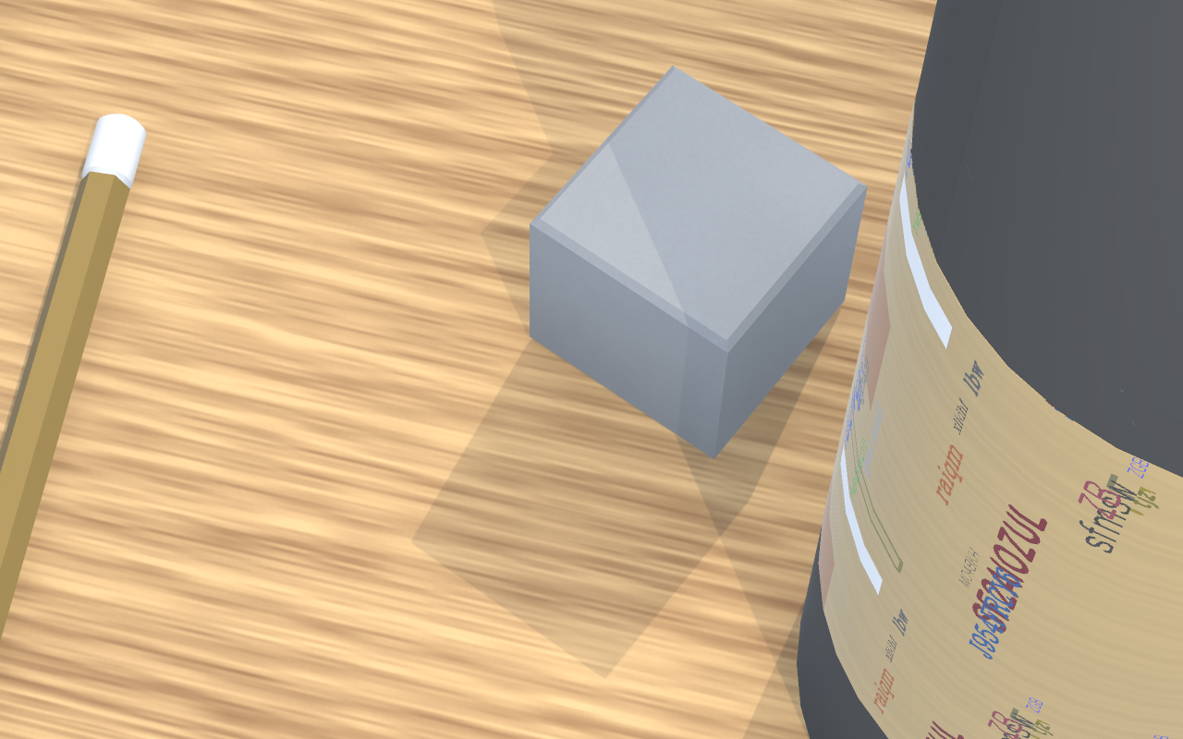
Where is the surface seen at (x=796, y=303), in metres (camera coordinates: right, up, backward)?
(0.035, 0.011, -0.459)

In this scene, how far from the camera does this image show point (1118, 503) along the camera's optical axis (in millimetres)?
311

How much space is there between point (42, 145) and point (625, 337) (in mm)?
121

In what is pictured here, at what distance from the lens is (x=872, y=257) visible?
0.49 metres

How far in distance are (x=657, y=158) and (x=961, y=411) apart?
14.2cm

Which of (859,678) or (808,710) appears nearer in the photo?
(859,678)

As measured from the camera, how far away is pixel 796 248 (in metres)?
0.45

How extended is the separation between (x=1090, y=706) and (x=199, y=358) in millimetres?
189

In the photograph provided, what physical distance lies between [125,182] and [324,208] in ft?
0.12

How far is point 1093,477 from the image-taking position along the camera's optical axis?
0.31 m

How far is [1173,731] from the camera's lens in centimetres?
35.9

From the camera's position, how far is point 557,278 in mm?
459

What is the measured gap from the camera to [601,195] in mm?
452

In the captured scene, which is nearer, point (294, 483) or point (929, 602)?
point (929, 602)

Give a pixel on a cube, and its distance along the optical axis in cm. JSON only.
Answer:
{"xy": [692, 260], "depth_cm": 44.6}

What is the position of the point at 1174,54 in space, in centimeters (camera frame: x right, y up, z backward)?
(5.3, 2.8, -24.6)

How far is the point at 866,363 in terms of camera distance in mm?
362

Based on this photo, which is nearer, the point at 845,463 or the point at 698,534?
the point at 845,463
